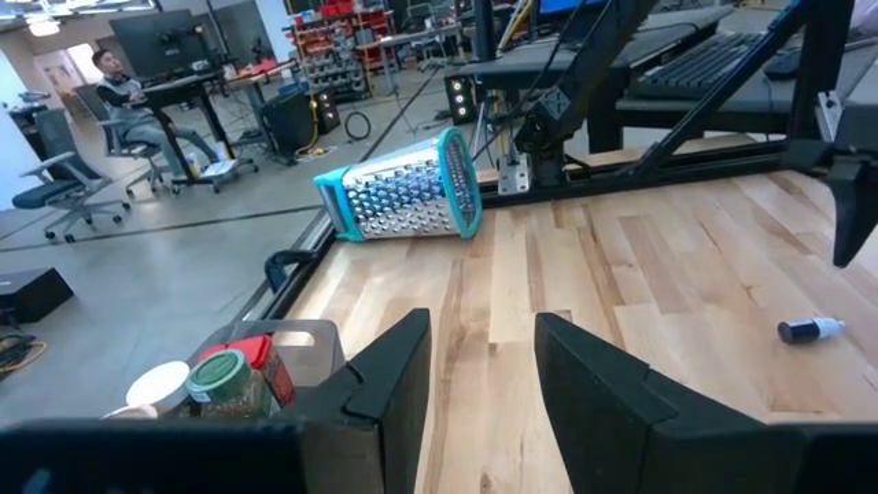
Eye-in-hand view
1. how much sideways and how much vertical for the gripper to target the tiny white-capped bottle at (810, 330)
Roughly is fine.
0.30 meters right, then 0.14 meters down.
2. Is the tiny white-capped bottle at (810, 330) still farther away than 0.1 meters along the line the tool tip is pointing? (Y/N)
Y.
